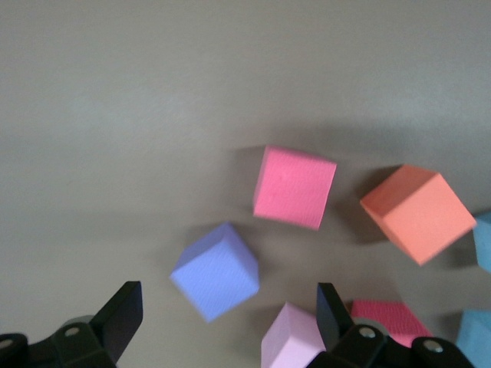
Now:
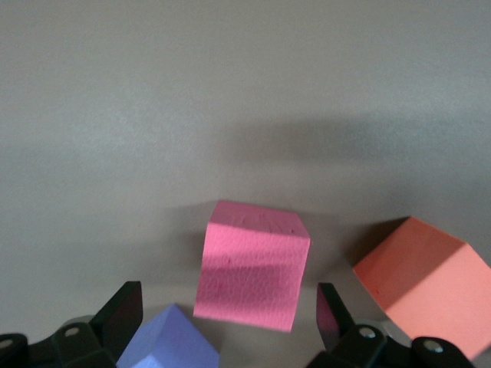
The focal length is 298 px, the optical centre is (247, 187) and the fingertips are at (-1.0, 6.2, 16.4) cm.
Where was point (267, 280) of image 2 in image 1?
[305, 192]
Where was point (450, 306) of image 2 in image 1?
[425, 216]
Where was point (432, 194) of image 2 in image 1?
[421, 148]
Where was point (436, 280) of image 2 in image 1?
[417, 198]
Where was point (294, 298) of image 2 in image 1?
[323, 206]
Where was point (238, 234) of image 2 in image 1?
[288, 159]
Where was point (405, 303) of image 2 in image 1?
[395, 213]
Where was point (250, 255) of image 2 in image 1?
[295, 174]
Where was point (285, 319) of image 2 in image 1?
[315, 219]
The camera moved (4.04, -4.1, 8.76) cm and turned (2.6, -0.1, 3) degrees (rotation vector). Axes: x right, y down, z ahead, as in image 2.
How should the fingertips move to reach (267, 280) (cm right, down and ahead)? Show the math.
Match in image 1: (305, 192)
Lens distortion: small
Without the rotation = (305, 192) rotated by (-2.6, 0.1, -3) degrees = (306, 202)
Disparity in y = 202 - 280 = -78 px
Pixels from centre = 202 - 187 = 15 px
Depth = (focal length · move down - pixels from centre · move ahead) / disparity = (298 · (-4.1) - 15 · 8.76) / (-78) = (-1221.8 - 131.4) / (-78) = -1353.2 / (-78) = 17.3 cm
Right of the camera = (x - centre x) · depth / focal length = (267 - 247) · 17.3 / 298 = 1.2 cm
Down from the camera = (y - centre y) · depth / focal length = (280 - 187) · 17.3 / 298 = 5.4 cm
From the fingertips = (right, down, depth) - fingertips = (1.2, 5.4, 17.3) - (-1.0, 6.2, 16.4) = (2.2, -0.8, 0.9) cm
Between the fingers? maybe
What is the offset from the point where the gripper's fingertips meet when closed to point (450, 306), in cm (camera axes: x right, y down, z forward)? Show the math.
Match in image 1: (425, 216)
Lens distortion: small
Without the rotation = (425, 216) rotated by (-2.6, 0.1, -3) degrees = (428, 220)
Disparity in y = 220 - 306 = -86 px
Pixels from centre = 220 - 187 = 33 px
Depth = (focal length · move down - pixels from centre · move ahead) / disparity = (298 · (-4.1) - 33 · 8.76) / (-86) = (-1221.8 - 289.08) / (-86) = -1510.88 / (-86) = 17.6 cm
Right of the camera = (x - centre x) · depth / focal length = (450 - 247) · 17.6 / 298 = 12.0 cm
Down from the camera = (y - centre y) · depth / focal length = (306 - 187) · 17.6 / 298 = 7.0 cm
From the fingertips = (right, down, depth) - fingertips = (12.0, 7.0, 17.6) - (-1.0, 6.2, 16.4) = (13.0, 0.8, 1.2) cm
Between the fingers? no
